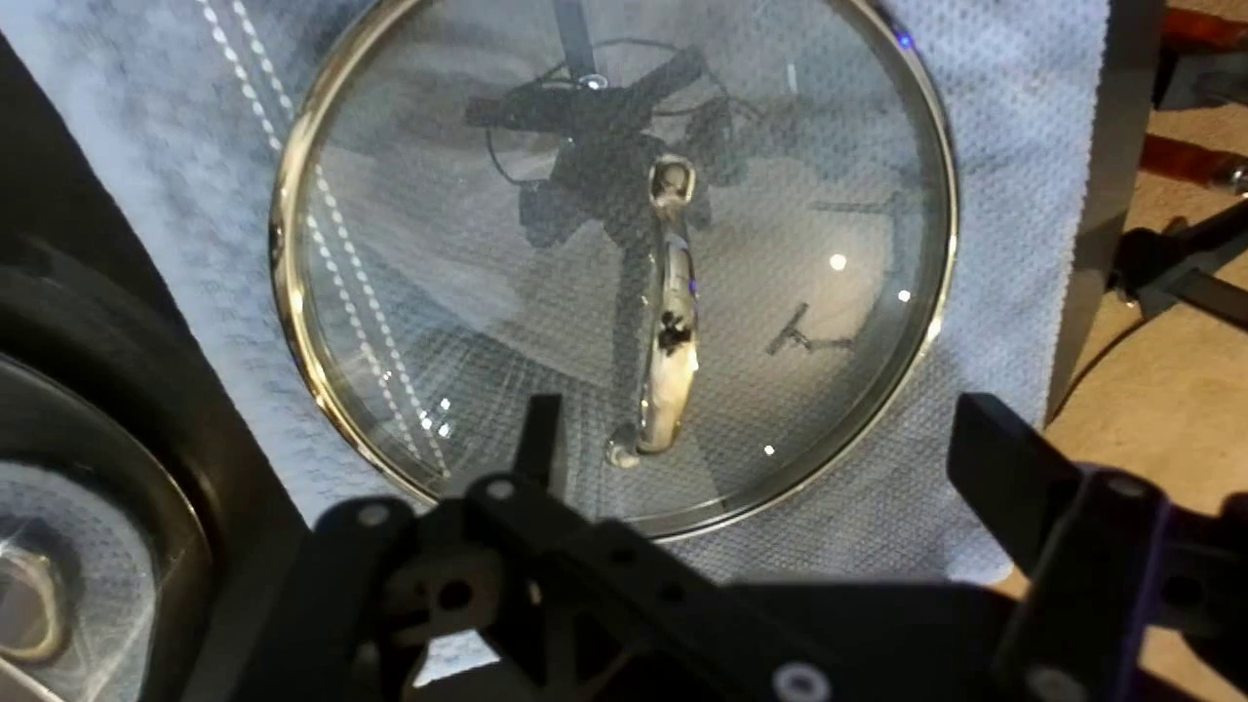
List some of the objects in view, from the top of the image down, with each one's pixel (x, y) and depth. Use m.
1. light blue towel: [182, 110]; 0.222 m
2. glass pot lid: [721, 232]; 0.265 m

